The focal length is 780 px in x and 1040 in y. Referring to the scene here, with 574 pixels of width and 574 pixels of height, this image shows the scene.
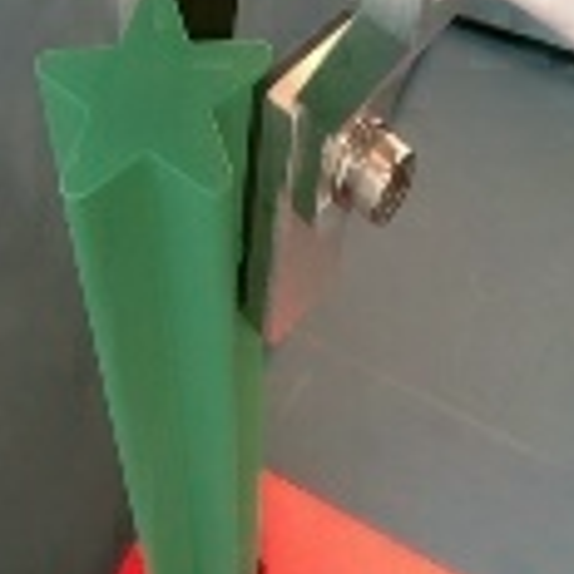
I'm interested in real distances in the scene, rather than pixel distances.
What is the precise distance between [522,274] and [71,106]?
1.349ft

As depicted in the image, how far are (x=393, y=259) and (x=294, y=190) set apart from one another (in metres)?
0.382

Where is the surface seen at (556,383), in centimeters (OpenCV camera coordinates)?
(14.7, 4.1, 44.8)

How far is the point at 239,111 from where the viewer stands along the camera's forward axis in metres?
0.119

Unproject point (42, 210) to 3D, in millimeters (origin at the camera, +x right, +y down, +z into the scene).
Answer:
(-119, -28, 369)

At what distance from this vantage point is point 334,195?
11.9cm

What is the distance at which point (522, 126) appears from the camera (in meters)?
0.557

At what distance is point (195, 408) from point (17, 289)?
24.0 cm

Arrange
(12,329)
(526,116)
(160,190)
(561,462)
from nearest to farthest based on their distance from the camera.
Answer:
1. (160,190)
2. (12,329)
3. (561,462)
4. (526,116)

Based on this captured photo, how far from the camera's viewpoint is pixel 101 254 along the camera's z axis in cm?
11.3

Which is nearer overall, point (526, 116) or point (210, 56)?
point (210, 56)

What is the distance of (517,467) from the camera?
0.420 meters

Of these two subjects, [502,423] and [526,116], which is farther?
[526,116]

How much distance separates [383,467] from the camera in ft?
1.376

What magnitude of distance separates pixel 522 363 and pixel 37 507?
0.274 meters

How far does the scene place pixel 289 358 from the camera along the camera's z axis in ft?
1.499

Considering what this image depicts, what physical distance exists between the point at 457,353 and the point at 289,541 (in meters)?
0.161

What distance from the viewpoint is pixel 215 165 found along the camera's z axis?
0.361ft

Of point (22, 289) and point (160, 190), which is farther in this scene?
point (22, 289)

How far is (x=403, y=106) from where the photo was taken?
0.572m

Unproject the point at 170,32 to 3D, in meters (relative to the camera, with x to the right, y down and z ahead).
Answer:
(-0.018, -0.030, 0.122)

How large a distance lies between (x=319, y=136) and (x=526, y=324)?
0.379 metres

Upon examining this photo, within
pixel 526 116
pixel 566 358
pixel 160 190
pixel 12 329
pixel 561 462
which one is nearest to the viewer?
pixel 160 190
